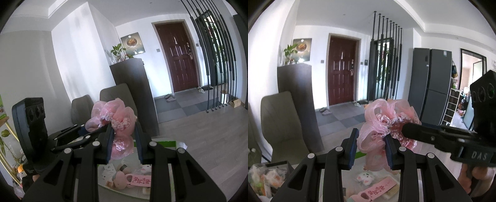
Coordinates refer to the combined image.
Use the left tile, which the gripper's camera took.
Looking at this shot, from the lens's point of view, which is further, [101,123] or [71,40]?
[71,40]

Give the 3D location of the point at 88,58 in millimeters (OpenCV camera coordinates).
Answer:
(-468, -555, 1083)

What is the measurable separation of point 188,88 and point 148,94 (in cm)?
204.6

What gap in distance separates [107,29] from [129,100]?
1.355 metres

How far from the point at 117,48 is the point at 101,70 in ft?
1.175

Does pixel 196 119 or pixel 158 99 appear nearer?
pixel 196 119

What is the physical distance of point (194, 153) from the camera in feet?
2.546

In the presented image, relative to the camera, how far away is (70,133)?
0.463ft

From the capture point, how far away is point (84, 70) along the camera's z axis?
115.6cm

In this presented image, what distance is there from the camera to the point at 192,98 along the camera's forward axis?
1897 millimetres

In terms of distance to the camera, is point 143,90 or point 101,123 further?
point 143,90

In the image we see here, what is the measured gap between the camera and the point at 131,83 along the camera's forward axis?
3.632ft

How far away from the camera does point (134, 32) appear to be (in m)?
2.004

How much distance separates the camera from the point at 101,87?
1203 millimetres

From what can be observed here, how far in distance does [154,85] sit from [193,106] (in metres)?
1.201

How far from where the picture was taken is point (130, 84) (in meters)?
1.117

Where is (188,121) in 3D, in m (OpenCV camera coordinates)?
(1.068, 0.342, 1.312)
